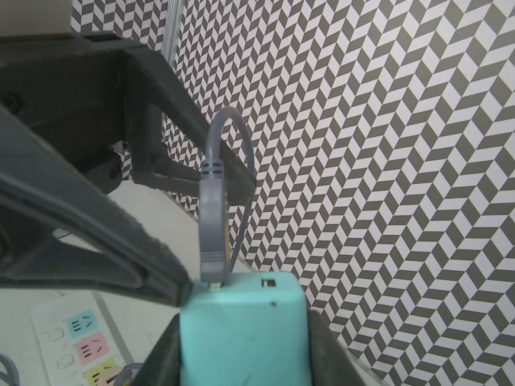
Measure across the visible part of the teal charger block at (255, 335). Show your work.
True size ~ 4.0 cm
Edge pixels: (180, 335), (307, 335)
Size in pixels = 307 - 180 = 127 px
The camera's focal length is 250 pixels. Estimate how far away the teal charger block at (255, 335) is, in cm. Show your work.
Distance from the camera = focal length * true size / size in pixels = 250 * 4.0 / 127 = 7.9 cm
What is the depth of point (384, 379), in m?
0.45
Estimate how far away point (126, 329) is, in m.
0.42
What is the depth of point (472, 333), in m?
0.37
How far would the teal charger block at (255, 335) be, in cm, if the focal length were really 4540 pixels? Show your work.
Distance from the camera = focal length * true size / size in pixels = 4540 * 4.0 / 127 = 143.0 cm
